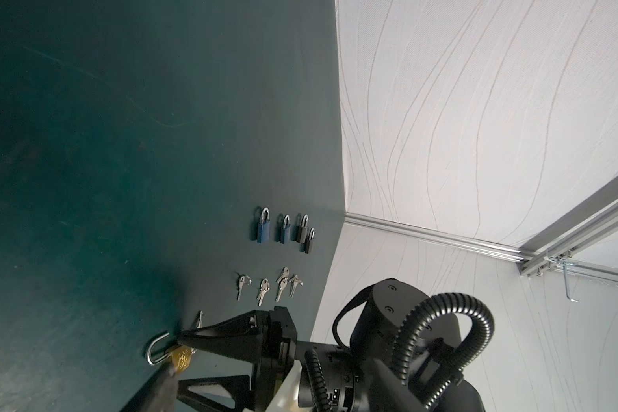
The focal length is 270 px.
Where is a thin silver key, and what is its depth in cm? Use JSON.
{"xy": [284, 274], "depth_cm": 47.8}
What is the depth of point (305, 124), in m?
0.428
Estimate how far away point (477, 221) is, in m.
0.792
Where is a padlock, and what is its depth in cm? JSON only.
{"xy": [263, 229], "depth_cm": 34.4}
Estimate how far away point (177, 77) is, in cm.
18.6
